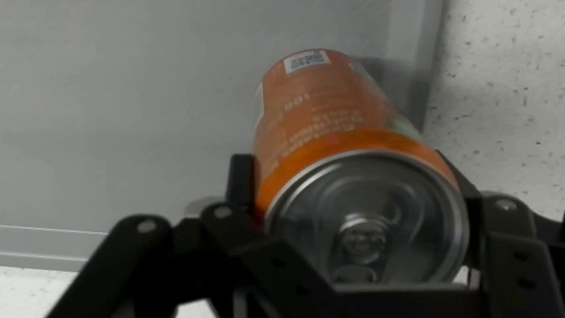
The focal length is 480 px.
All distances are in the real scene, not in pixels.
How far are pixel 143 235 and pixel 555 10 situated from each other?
22.6 cm

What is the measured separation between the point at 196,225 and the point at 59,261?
22.2 centimetres

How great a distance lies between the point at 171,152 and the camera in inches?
10.87

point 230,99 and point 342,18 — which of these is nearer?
point 342,18

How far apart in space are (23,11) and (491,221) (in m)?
0.24

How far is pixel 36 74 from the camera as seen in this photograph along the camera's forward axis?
25.5 centimetres

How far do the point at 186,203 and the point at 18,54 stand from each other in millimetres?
127

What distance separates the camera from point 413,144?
0.434ft

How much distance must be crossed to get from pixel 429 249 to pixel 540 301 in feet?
0.18

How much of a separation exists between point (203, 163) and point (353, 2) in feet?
0.40

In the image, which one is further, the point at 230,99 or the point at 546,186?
the point at 546,186

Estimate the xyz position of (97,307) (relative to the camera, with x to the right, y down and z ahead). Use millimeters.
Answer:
(-34, 27, 88)

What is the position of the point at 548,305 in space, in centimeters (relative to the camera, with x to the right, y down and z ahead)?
(4.4, 2.4, 8.5)

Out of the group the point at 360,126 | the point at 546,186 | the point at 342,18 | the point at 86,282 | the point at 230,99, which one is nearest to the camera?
the point at 86,282

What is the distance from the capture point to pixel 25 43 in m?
0.25

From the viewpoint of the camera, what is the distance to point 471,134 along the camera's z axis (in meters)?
0.27

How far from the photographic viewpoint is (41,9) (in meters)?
0.24

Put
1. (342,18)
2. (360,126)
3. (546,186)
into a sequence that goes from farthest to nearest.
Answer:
(546,186) → (342,18) → (360,126)

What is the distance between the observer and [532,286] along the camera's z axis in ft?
0.30

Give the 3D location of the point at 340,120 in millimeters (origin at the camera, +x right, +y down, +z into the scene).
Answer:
(16, -11, 140)

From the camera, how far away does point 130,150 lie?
0.907 ft

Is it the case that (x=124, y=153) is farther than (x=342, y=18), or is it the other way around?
(x=124, y=153)

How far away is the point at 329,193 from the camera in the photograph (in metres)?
0.13
